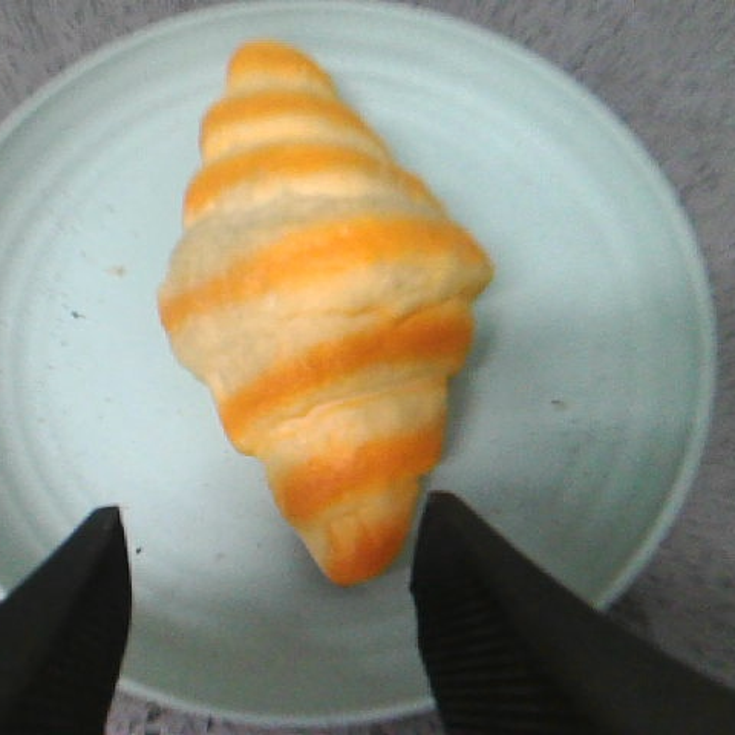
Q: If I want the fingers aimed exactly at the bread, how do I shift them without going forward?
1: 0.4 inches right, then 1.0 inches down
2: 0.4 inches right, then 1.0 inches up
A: 2
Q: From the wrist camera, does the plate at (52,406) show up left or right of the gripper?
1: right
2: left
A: 2
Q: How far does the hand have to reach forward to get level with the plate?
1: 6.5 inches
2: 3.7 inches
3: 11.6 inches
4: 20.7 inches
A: 2
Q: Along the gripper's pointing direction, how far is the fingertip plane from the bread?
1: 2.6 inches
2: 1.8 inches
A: 1
